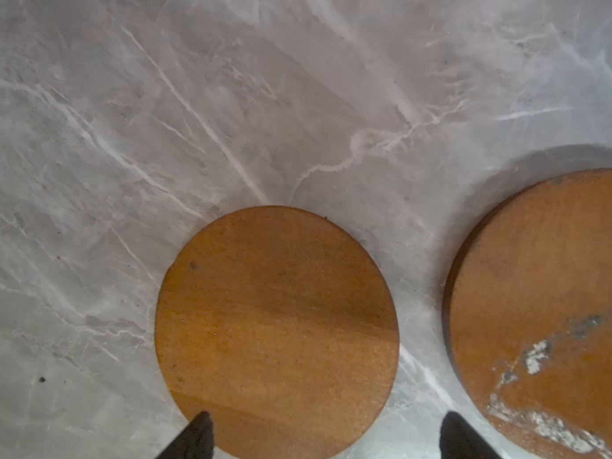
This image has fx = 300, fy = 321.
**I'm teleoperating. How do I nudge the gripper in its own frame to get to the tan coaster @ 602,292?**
Right: 4 in, then up: 1 in, then forward: 1 in.

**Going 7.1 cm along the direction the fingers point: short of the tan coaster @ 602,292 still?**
No.

